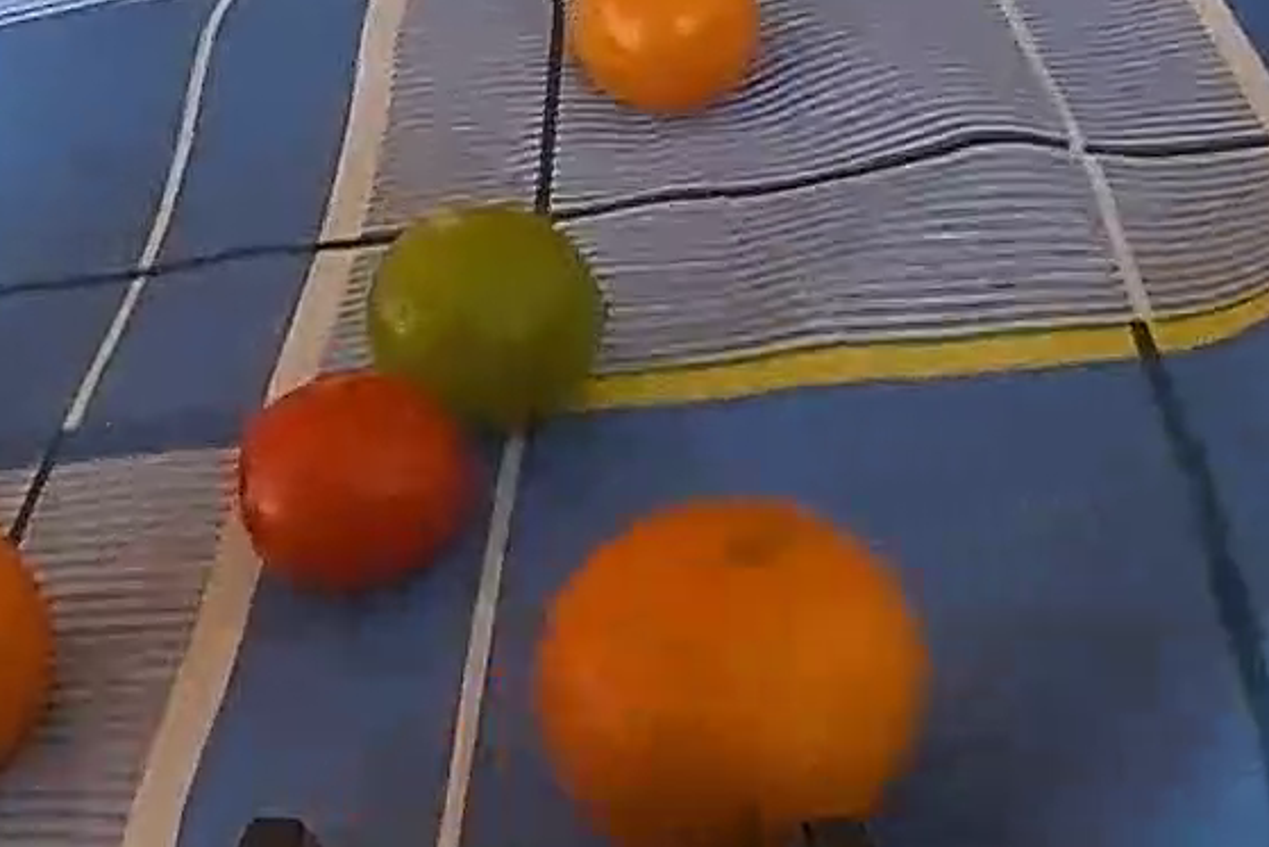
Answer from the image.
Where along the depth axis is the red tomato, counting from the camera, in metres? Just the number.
0.175

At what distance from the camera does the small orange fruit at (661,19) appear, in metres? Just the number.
0.236

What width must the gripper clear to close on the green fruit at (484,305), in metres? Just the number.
0.033

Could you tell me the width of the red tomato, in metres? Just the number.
0.030

